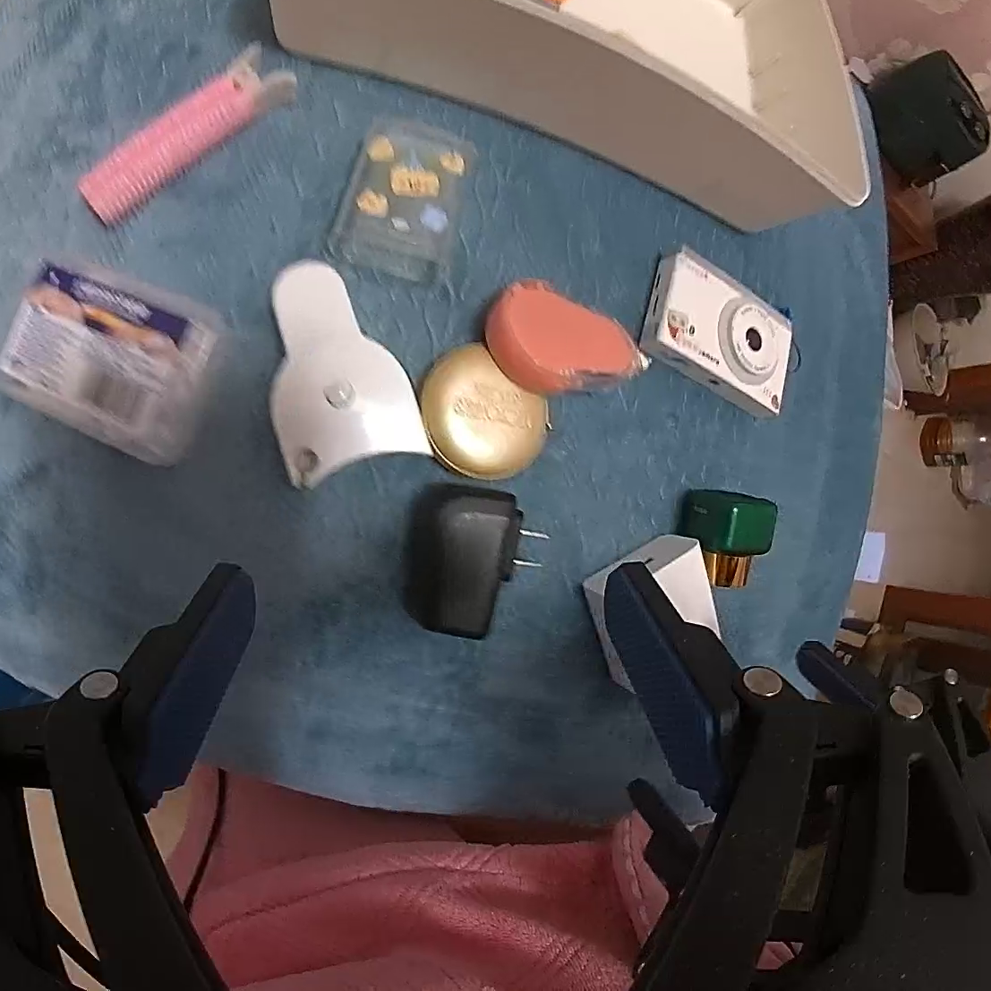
<question>To tow the labelled plastic box seen at <109, 359> further from the centre of the photo, which side of it should the rope be tied to, left or right?</question>
<answer>left</answer>
<question>Moving the center of a region of interest from the pink hair roller over to the black plug adapter, is the horizontal move to the right or left?</question>
<answer>right</answer>
<question>Which side should I shove the pink hair roller from, right or left, so it slides out of the frame across the closer side edge?</question>
<answer>right</answer>
<question>Is the labelled plastic box seen at <109, 359> closer to the image's left edge than to its right edge?</question>
<answer>yes</answer>
